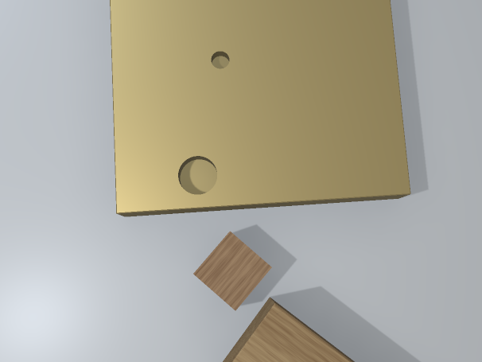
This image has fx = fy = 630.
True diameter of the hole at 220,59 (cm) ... 1.1cm
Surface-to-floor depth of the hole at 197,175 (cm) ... 1.3cm
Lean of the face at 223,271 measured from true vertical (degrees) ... 90°
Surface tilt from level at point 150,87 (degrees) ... 0°
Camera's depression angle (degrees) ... 83°
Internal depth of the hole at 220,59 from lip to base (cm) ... 1.0cm
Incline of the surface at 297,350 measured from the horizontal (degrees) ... 0°
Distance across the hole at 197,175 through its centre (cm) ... 2.4cm
